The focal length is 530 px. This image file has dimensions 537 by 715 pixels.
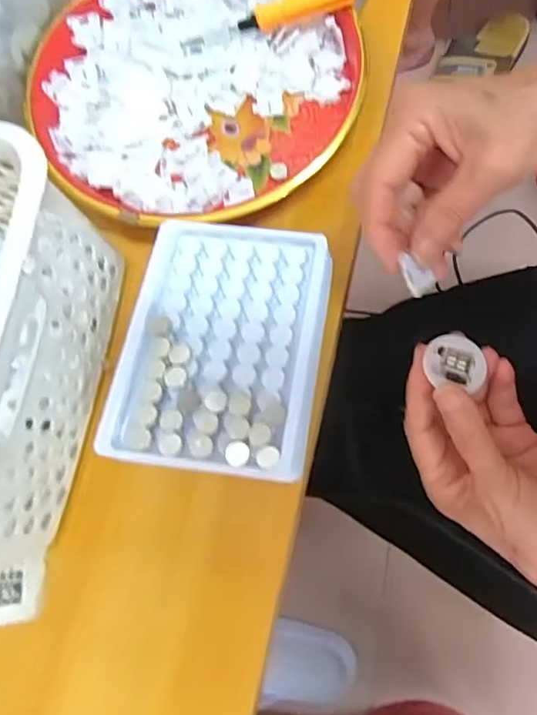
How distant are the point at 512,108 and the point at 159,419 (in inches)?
8.88

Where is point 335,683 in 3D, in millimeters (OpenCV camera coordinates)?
(100, 397, 726)

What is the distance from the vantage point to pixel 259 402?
0.286 meters

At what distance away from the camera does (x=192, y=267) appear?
0.315 metres

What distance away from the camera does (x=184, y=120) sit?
363mm

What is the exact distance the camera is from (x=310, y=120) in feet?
1.134

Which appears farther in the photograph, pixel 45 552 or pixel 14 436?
pixel 45 552

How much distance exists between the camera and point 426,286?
24.1cm

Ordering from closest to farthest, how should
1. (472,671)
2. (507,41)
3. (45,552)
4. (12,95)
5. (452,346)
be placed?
1. (452,346)
2. (45,552)
3. (12,95)
4. (472,671)
5. (507,41)

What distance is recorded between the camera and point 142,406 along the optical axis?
292mm

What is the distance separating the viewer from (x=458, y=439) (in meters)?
0.251

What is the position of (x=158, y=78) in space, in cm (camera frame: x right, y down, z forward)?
(-7.0, -19.5, 36.5)

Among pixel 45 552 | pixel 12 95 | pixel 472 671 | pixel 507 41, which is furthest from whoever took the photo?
pixel 507 41

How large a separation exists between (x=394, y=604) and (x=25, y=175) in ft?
2.378

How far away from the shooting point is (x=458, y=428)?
249 millimetres

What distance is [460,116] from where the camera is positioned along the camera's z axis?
0.204 metres

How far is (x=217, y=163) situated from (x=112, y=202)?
6.8 cm

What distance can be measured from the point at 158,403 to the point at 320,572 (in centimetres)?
57.9

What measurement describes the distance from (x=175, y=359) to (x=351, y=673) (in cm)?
60.6

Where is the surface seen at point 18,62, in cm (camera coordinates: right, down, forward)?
(-16.0, -20.3, 37.8)

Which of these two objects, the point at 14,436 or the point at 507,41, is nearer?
the point at 14,436

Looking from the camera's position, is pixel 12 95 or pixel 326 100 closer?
pixel 326 100

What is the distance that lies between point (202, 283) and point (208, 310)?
17 millimetres
